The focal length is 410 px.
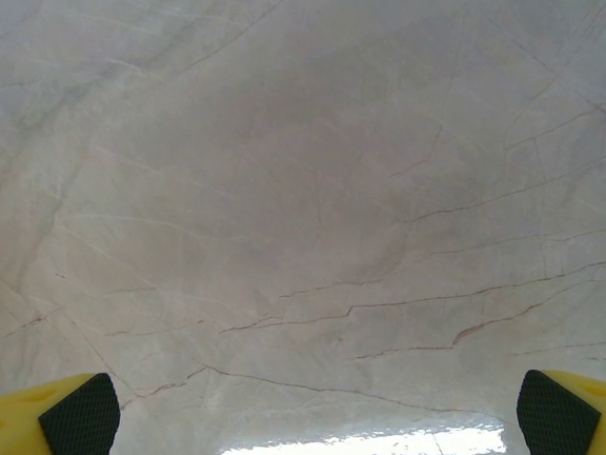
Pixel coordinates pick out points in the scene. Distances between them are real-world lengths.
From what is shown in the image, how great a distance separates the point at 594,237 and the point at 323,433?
0.352 feet

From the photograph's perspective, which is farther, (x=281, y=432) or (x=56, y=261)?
(x=56, y=261)

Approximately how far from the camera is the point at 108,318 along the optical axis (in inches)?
6.65

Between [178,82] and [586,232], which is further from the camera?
[178,82]

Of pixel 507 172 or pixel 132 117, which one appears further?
pixel 132 117

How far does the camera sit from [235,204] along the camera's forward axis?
0.15 metres

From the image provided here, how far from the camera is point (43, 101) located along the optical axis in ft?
0.57

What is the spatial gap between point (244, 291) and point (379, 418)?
64 mm

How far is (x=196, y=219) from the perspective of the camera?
15.5cm

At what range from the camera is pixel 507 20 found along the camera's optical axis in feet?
0.40

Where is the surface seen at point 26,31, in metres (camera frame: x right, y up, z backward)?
(-0.115, 0.081, -0.174)

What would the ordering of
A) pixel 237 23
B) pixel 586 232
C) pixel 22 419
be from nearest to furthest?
pixel 22 419
pixel 586 232
pixel 237 23

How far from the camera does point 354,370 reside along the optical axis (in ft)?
0.46

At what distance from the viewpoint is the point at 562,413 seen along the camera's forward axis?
7.6 centimetres

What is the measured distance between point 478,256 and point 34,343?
18.6 centimetres

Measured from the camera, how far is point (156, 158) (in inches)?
6.24

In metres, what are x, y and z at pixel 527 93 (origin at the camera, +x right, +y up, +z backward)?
(0.066, 0.039, -0.120)

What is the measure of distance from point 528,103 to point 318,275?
0.08 m

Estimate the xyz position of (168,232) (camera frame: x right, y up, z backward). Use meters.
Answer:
(-0.051, -0.002, -0.158)

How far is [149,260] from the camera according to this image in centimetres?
16.1

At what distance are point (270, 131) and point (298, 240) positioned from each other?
39 mm

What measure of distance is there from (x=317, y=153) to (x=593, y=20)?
0.09 meters

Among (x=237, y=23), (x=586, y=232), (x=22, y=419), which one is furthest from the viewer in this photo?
(x=237, y=23)
